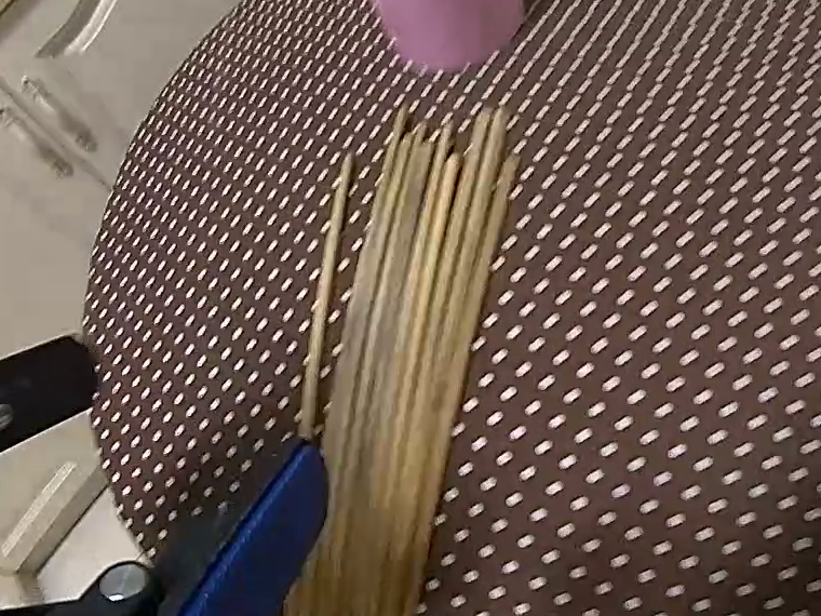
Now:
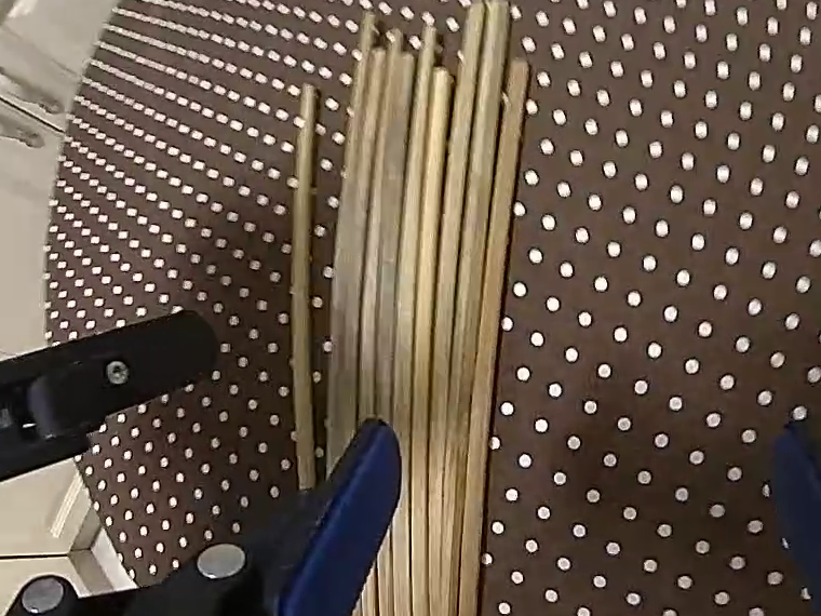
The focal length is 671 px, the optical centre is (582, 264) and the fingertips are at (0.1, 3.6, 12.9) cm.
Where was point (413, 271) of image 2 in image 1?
[412, 299]
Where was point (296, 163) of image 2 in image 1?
[331, 212]
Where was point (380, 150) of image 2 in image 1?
[399, 211]
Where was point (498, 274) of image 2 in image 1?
[477, 307]
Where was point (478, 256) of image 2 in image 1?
[462, 293]
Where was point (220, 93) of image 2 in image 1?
[269, 150]
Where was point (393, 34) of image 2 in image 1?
[418, 127]
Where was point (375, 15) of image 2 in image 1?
[405, 110]
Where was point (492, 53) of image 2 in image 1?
[491, 149]
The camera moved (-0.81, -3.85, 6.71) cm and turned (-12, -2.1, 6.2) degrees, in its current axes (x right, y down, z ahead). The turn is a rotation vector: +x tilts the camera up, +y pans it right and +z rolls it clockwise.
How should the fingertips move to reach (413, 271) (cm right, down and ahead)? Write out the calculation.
In image 1: (412, 299)
Lens distortion: small
Without the rotation = (412, 299) rotated by (12, 2.1, -6.2) degrees = (434, 175)
Parallax in y = 175 − 271 = -96 px
Pixels from centre = 175 − 264 = -89 px
Depth = (focal length × move down − pixels from centre × move ahead) ÷ parallax = (671 × (-3.85) − (-89) × 6.71) ÷ (-96) = (-2583.35 − (-597.19)) ÷ (-96) = -1986.16 ÷ (-96) = 20.7 cm
Right of the camera = (x − centre x) × depth ÷ focal length = (413 − 582) × 20.7 ÷ 671 = -5.2 cm
Down from the camera = (y − centre y) × depth ÷ focal length = (271 − 264) × 20.7 ÷ 671 = 0.2 cm
Offset = (right, down, depth) − fingertips = (-5.2, 0.2, 20.7) − (0.1, 3.6, 12.9) = (-5.3, -3.4, 7.8) cm
Between the fingers? no
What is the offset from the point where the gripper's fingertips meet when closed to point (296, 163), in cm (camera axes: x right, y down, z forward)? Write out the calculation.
In image 1: (331, 212)
Lens distortion: too large to triangulate
Depth by eye ≈ 23.7 cm
Right of the camera ≈ -10.9 cm
Down from the camera ≈ -3.8 cm
Offset = (right, down, depth) − fingertips = (-10.9, -3.8, 23.7) − (0.1, 3.6, 12.9) = (-11.0, -7.4, 10.8) cm
Between the fingers? no
